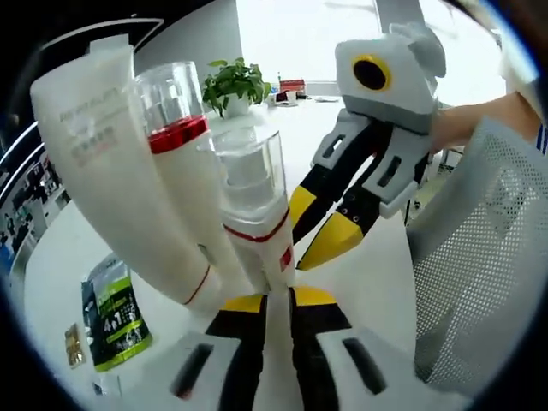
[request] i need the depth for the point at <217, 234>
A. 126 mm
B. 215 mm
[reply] A
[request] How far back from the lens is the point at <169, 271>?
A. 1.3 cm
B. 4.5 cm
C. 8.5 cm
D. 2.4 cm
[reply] C
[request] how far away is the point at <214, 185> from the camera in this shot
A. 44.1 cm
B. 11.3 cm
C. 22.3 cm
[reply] B
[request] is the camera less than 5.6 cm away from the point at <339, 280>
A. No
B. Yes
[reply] A
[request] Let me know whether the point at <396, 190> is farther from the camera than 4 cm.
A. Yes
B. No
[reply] A
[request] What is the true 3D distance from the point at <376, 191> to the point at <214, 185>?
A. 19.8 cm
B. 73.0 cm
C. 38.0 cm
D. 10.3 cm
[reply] D
